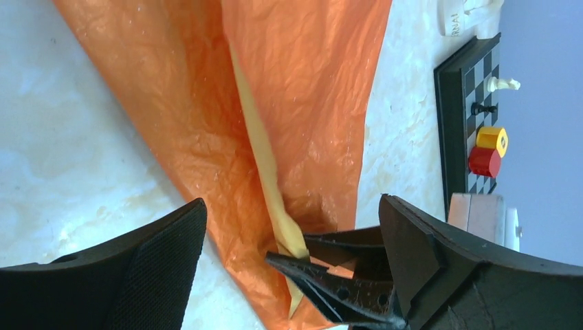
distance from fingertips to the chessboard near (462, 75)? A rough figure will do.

38 centimeters

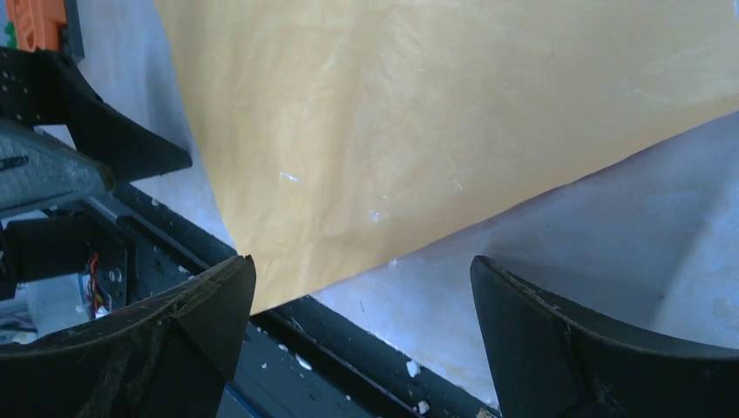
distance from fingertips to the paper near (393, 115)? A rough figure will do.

7 centimeters

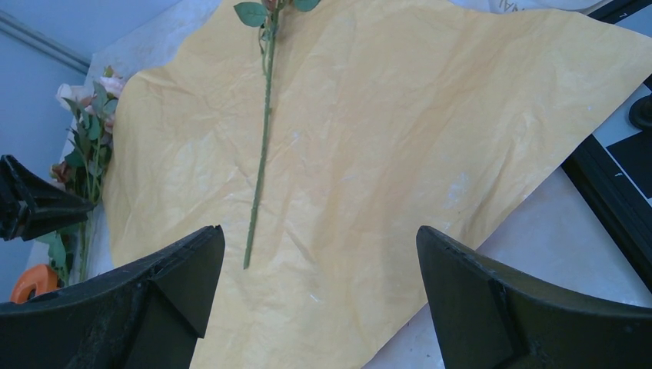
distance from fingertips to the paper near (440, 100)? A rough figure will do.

19 centimeters

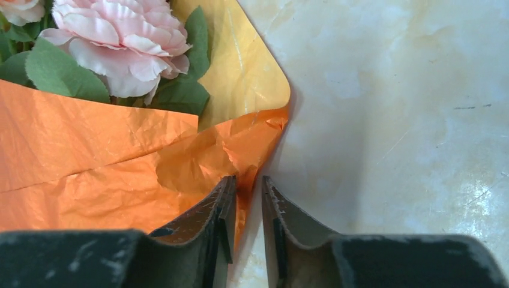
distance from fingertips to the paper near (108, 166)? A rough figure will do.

8 centimeters

